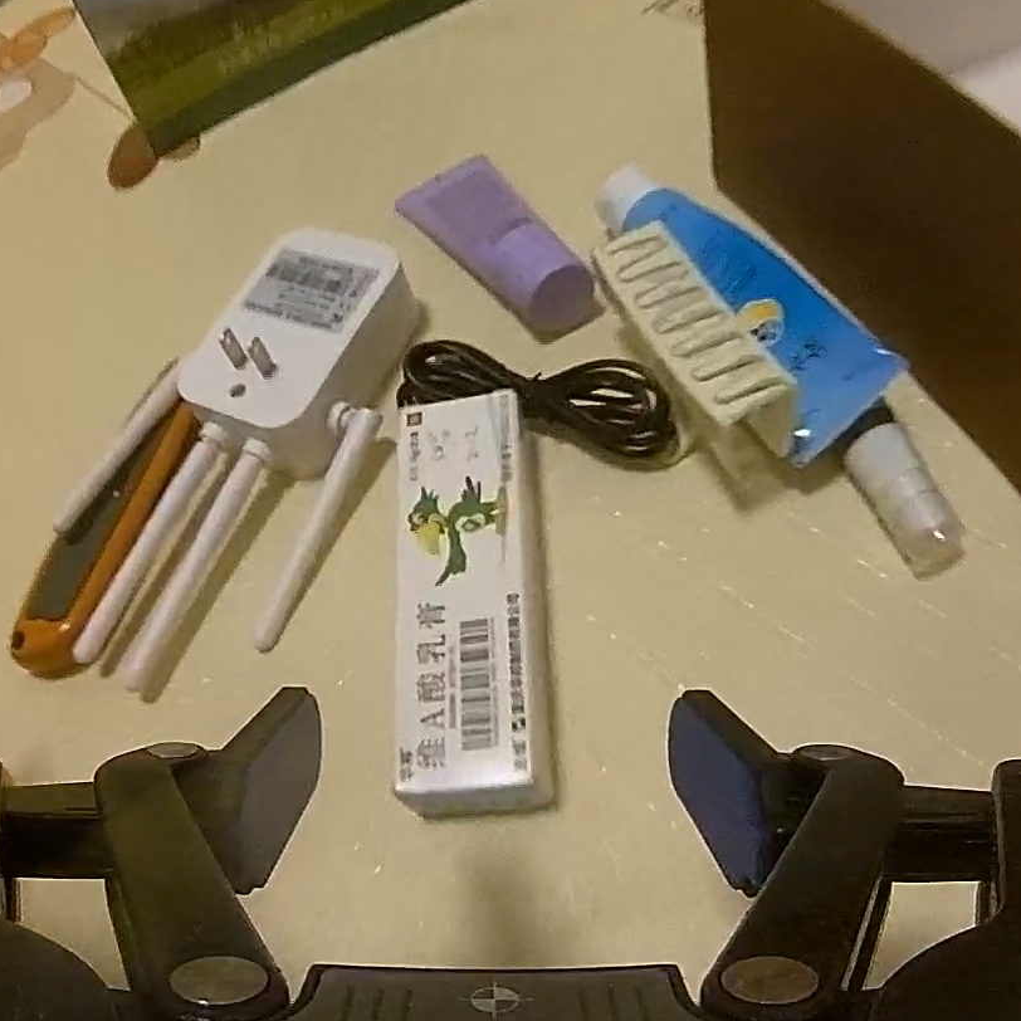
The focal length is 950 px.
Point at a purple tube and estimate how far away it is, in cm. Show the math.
Position in the image: (497, 238)
Opposite edges: (476, 281), (537, 214)
Size in pixels = √((537 - 476)² + (281 - 214)²) = 91 px
Physical size ≈ 3.4 cm
Depth = focal length · physical size / size in pixels = 950 · 3.4 / 91 = 35.5 cm
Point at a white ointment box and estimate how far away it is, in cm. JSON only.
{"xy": [472, 584], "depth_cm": 26.3}
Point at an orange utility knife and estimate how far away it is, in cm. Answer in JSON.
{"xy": [94, 571], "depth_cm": 30.3}
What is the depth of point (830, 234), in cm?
30.2
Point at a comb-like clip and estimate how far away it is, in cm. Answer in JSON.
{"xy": [695, 331], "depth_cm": 27.4}
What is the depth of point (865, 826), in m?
0.079
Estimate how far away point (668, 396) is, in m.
0.291
